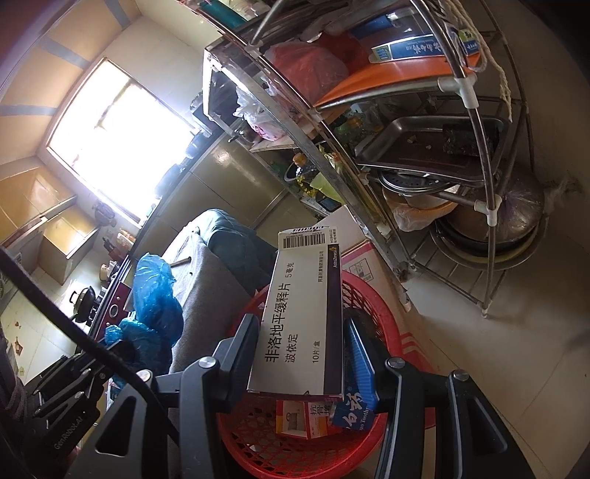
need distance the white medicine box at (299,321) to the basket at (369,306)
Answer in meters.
Best guess: 0.100 meters.

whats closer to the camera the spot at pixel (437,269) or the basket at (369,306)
The basket at (369,306), it seems.

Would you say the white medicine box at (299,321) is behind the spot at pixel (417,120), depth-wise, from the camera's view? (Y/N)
N

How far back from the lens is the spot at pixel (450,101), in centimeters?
Roughly 41.1 centimeters.

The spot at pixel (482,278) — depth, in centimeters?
I'd say 50.4 centimeters.

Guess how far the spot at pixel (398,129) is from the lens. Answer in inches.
I'd estimate 17.8 inches.

